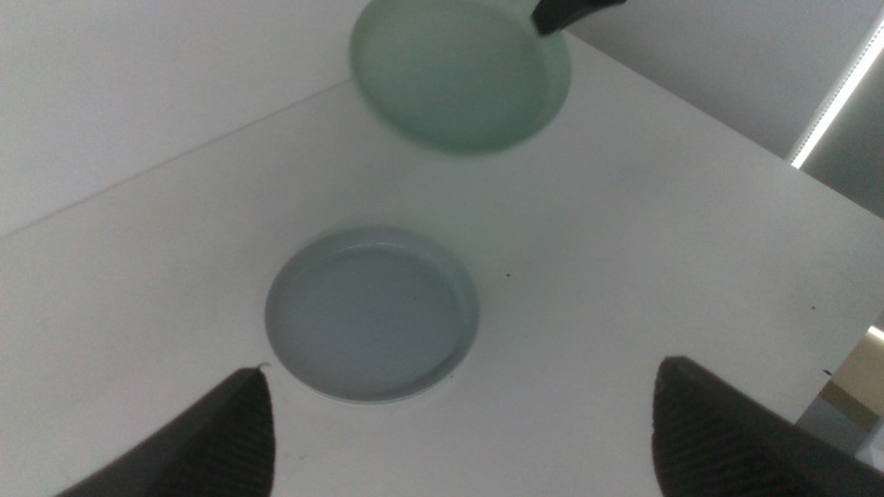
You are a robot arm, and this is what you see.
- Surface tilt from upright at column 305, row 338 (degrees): 87
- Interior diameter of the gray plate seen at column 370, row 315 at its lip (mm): 169
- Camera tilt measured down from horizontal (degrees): 51
